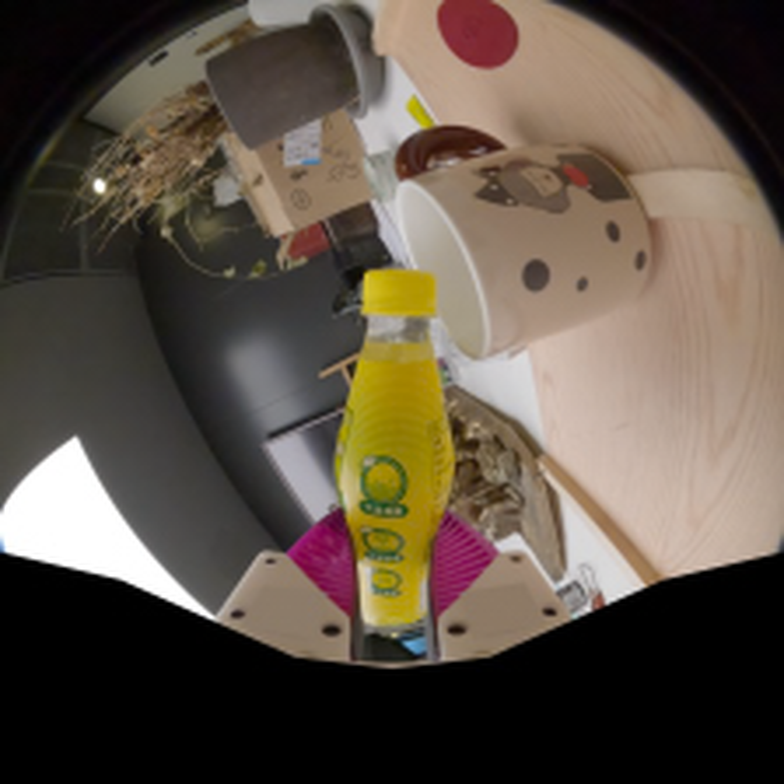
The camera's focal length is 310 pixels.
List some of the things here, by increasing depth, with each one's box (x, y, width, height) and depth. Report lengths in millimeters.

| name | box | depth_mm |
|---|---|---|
| brown glossy bowl | [396, 126, 112, 56] | 127 |
| cardboard box | [224, 108, 147, 130] | 533 |

